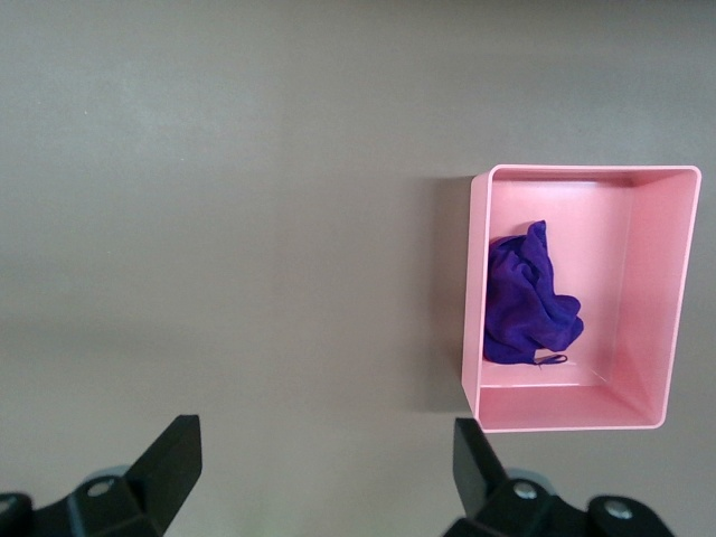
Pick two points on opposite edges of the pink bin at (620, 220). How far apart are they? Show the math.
Physical size ≈ 24.8 cm
Edge pixels: (467, 293), (680, 303)
Size in the image = sqrt((680 - 467)^2 + (303 - 293)^2) = 213 px
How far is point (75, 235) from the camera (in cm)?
56.6
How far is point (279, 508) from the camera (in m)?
0.656
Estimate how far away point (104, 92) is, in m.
0.534
